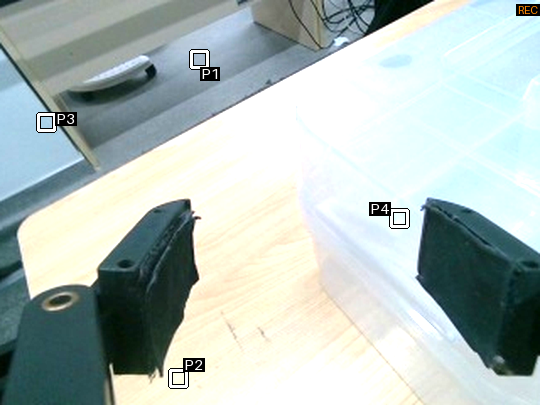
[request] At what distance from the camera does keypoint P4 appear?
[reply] From where the picture was taken, keypoint P4 is about 0.19 m away.
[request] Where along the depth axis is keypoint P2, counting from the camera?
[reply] The depth of keypoint P2 is 0.29 m.
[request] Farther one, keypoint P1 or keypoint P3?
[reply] Of keypoint P1 and keypoint P3, the more remote from the camera is keypoint P1.
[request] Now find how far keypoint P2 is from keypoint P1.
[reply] A straight line from keypoint P1 to keypoint P2 would be 1.83 m long.
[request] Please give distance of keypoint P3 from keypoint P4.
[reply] Straight-line distance, keypoint P3 to keypoint P4: 1.37 m.
